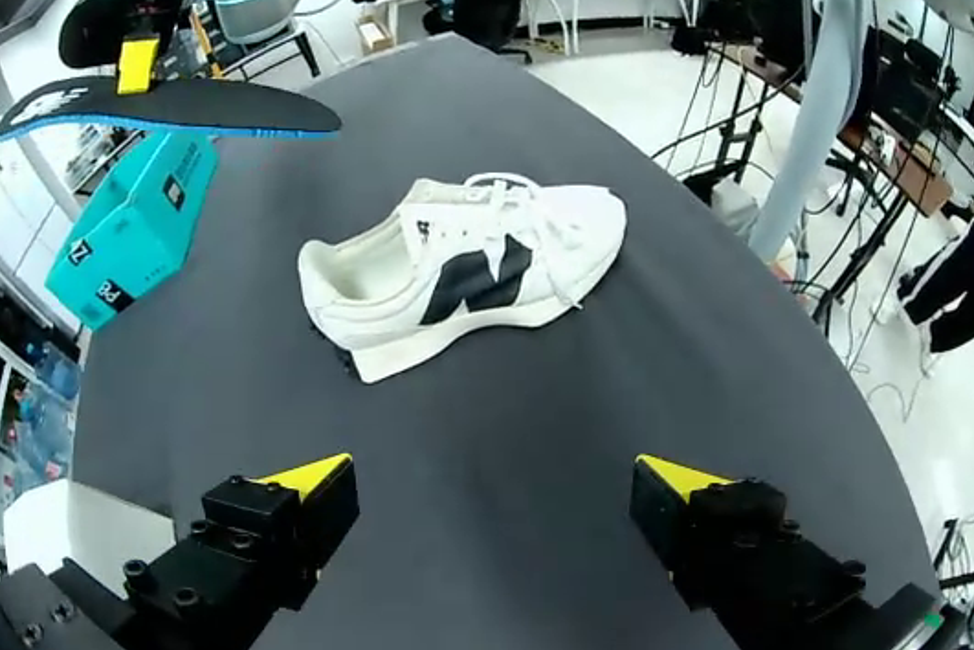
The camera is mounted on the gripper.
Prompt: With the gripper opened to 20 centimeters, will the shoe at (x=492, y=250) fit between the fingers?
Response: yes

Prompt: Depth of the shoe at (x=492, y=250) from the viewer? In cm, please. Round it.
Response: 28 centimeters

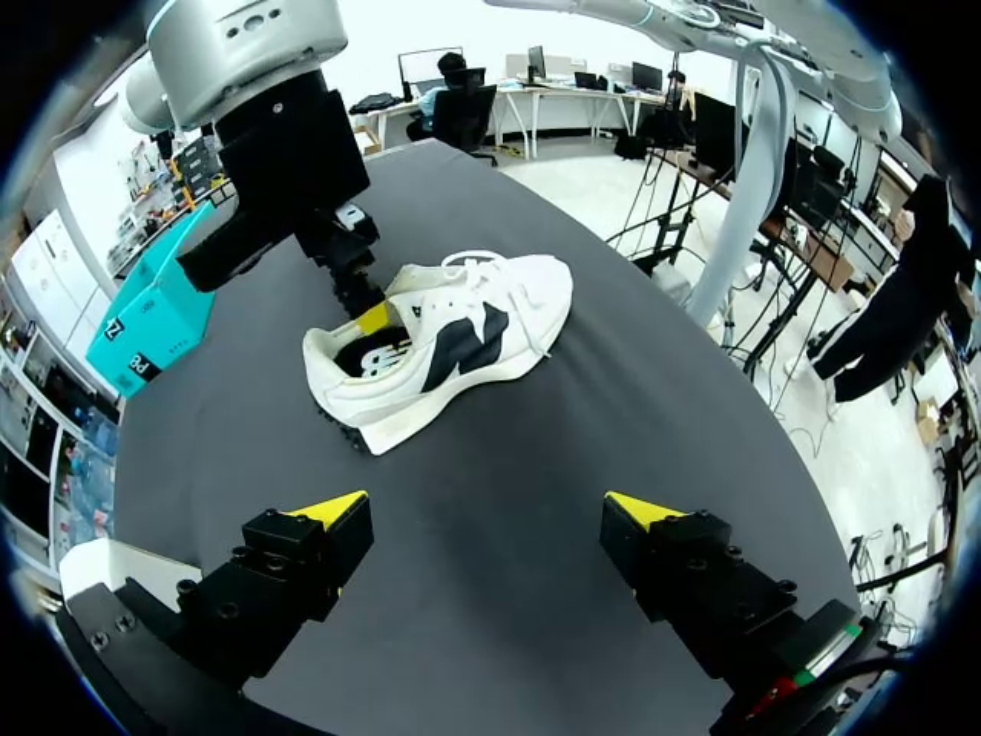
Prompt: Depth of the insole from the viewer? In cm, please. Round it.
Response: 26 centimeters

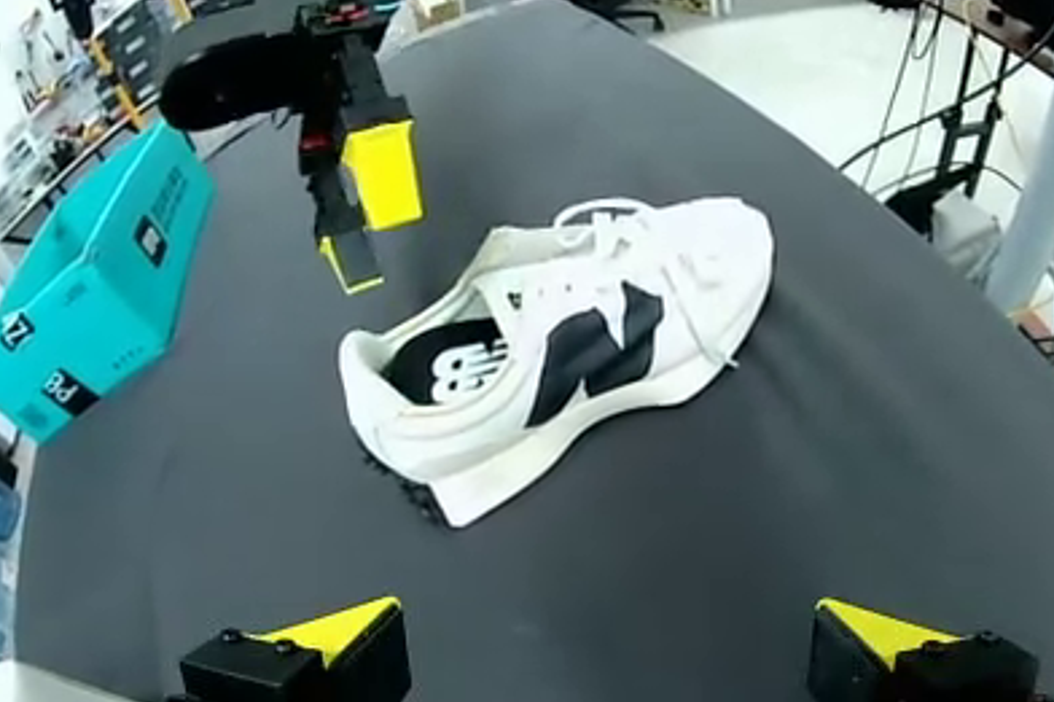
Prompt: Depth of the shoe at (x=595, y=316) from the viewer? In cm, please. Round it.
Response: 29 centimeters

